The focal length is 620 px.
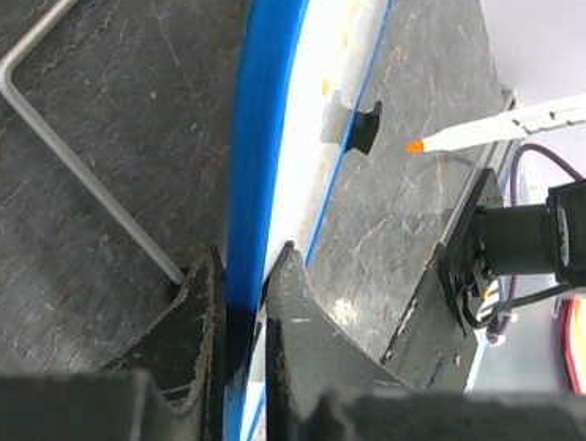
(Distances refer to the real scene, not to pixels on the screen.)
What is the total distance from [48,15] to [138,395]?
20.2cm

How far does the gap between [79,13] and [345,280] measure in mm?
220

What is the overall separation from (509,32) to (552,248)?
340mm

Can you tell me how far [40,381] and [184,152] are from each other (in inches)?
9.09

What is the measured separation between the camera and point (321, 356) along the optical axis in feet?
0.280

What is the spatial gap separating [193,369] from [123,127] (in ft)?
0.556

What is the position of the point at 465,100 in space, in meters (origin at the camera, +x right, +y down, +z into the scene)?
(0.174, -0.122, 0.632)

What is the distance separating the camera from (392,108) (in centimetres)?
46.4

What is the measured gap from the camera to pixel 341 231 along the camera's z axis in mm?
374

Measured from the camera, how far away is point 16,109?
0.631ft

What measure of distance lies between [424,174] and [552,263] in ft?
0.456

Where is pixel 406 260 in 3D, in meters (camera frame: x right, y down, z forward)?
(0.082, 0.028, 0.458)

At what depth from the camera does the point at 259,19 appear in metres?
0.093

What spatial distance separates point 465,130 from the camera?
0.226m

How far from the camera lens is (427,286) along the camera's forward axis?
487mm

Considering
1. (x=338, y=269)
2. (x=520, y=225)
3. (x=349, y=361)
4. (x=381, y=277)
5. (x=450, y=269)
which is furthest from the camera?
(x=520, y=225)

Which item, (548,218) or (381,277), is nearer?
(381,277)

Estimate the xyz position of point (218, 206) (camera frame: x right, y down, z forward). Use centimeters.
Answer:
(-3.3, -0.7, 27.7)

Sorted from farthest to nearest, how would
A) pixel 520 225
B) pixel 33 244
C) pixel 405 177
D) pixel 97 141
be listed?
pixel 520 225 → pixel 405 177 → pixel 97 141 → pixel 33 244

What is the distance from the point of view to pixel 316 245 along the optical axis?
348 millimetres

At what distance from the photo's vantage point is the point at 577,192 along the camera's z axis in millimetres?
511

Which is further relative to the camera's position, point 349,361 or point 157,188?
point 157,188
